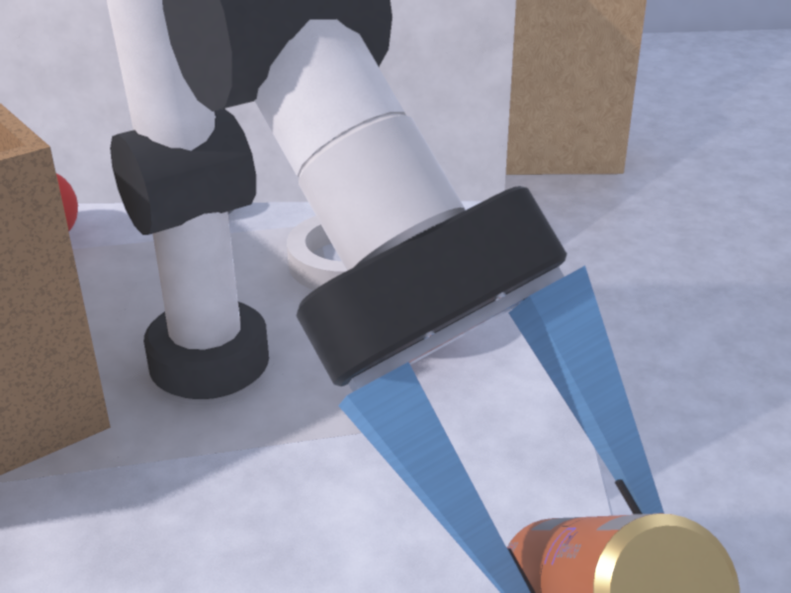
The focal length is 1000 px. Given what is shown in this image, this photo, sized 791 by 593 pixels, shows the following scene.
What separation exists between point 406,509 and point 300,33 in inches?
13.63

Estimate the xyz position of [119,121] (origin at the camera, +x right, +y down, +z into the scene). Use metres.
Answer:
(-0.367, -0.233, 1.327)

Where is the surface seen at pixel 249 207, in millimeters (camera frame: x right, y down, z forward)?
(-145, -89, 996)

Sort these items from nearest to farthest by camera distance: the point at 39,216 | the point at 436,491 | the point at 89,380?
the point at 436,491
the point at 39,216
the point at 89,380

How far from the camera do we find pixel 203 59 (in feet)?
1.392

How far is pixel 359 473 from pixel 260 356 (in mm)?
132

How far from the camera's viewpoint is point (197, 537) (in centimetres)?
62.9

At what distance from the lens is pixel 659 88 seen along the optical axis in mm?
3730

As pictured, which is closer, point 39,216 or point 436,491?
point 436,491

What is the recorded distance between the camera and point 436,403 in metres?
0.738

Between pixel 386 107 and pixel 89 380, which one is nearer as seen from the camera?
pixel 386 107

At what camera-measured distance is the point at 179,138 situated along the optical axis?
0.650 meters

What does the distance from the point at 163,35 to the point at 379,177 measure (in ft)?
0.935

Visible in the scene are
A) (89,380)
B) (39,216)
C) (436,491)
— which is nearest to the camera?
(436,491)

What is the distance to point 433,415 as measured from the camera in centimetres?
39.5

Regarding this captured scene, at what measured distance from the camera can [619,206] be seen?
9.713 feet

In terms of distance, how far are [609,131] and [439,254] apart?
9.101 ft

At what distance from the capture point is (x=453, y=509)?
0.392 meters

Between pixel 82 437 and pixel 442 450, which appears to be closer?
pixel 442 450

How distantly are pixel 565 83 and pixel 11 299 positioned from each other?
2539mm

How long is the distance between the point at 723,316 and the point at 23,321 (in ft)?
6.946

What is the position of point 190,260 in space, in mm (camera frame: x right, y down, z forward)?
(-143, -25, 695)

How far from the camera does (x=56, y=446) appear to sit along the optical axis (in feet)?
2.281
